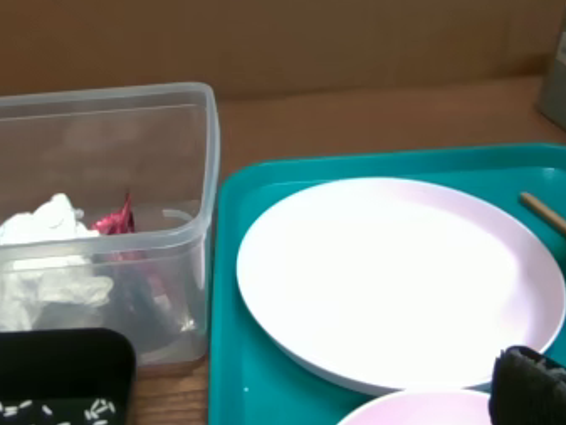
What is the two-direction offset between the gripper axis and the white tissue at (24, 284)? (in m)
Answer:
0.10 meters left; 0.08 meters down.
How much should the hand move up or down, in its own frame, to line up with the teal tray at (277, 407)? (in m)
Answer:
0.15 meters down.
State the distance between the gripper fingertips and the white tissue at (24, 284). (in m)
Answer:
0.19 meters.
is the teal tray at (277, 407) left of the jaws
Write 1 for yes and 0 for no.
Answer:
0
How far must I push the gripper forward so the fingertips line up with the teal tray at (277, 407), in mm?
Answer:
123 millimeters forward.
